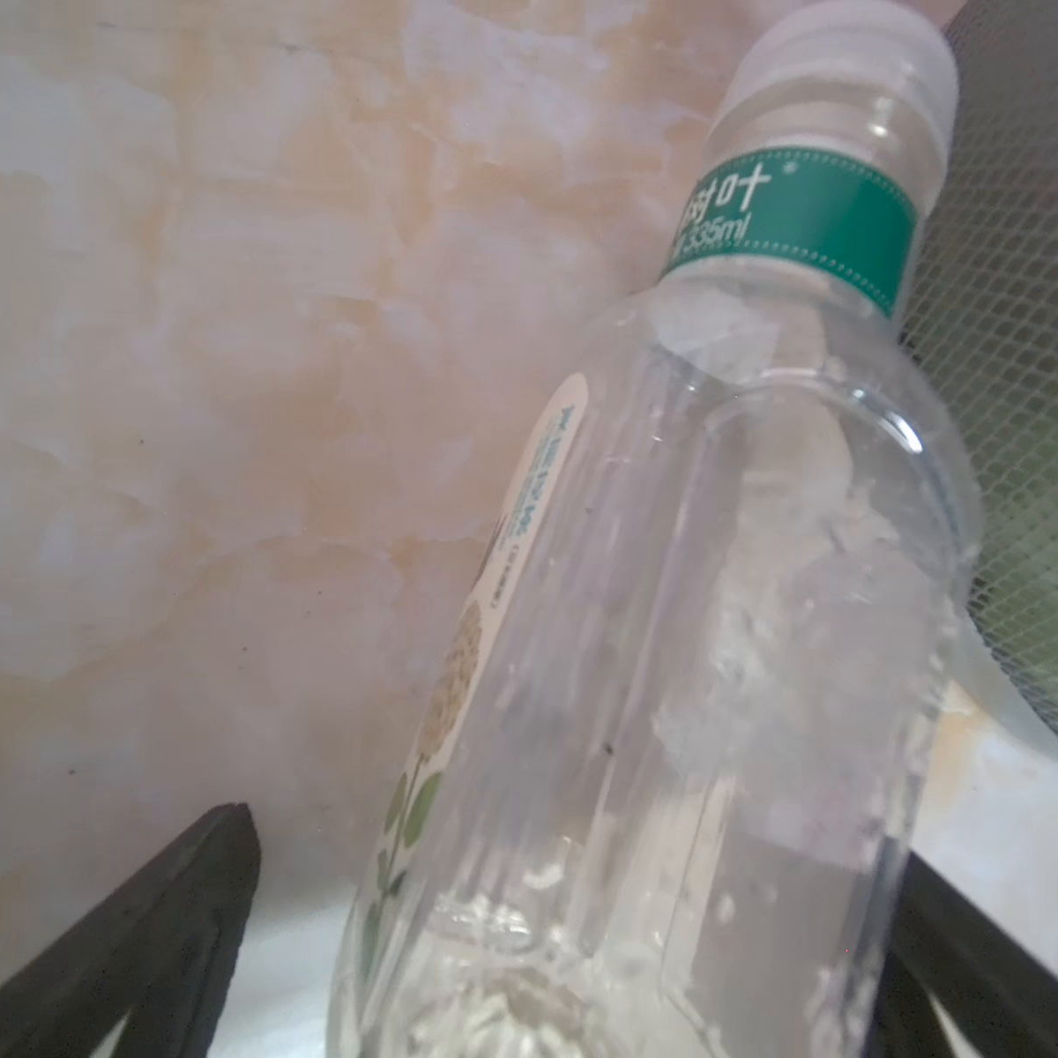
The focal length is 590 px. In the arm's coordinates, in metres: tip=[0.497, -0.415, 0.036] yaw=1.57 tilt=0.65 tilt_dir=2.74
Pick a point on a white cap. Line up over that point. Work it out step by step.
White cap: at (863, 41)
Where the gripper would land: (497, 805)
Error right in the picture ≈ 0.047 m
Error up in the picture ≈ 0.116 m
Picture right, in the arm's axes = (cos(yaw), sin(yaw)) = (cos(1.57), sin(1.57)) = (0.001, 1.000)
Picture up, in the arm's axes = (-sin(yaw), cos(yaw)) = (-1.000, 0.001)
Move = error right × picture right + error up × picture up = 0.047 × (0.001, 1.000) + 0.116 × (-1.000, 0.001) = (-0.116, 0.047) m
Goal = tip + move = (0.497, -0.415) + (-0.116, 0.047) = (0.381, -0.368) m
Length of the move = √((-0.116)² + 0.047²) = 0.125 m
Already lined up (within 0.02 m)? 0.125 ≥ 0.02, so no
